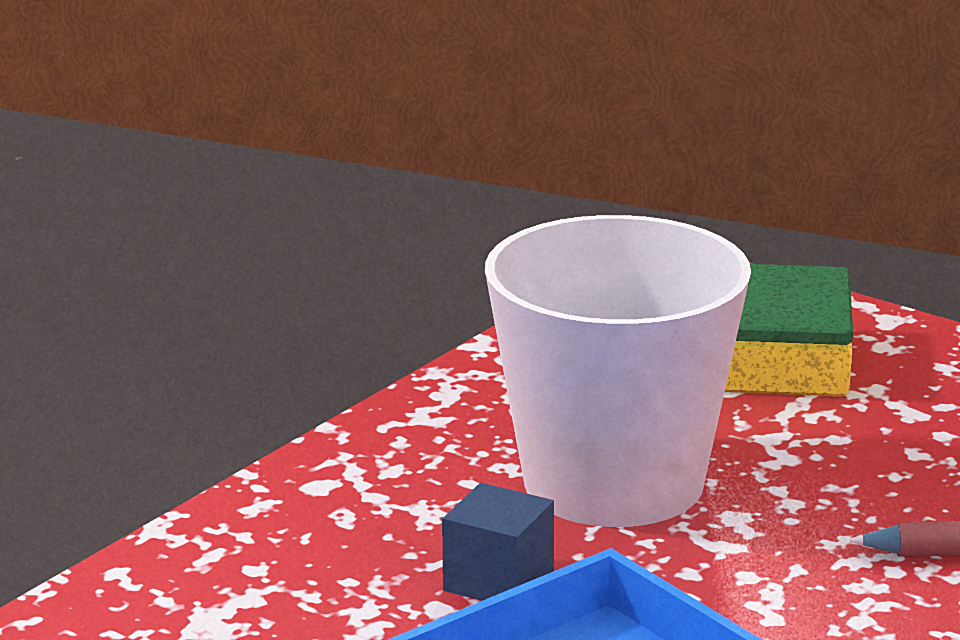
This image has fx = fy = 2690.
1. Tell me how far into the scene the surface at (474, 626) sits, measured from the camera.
80.9cm
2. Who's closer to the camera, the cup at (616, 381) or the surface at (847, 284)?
The cup at (616, 381)
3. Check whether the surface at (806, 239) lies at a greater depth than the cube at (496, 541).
Yep
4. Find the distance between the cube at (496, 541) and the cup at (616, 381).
6.6cm
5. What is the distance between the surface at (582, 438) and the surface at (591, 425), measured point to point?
0.7cm
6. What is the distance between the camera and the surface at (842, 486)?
91.9cm
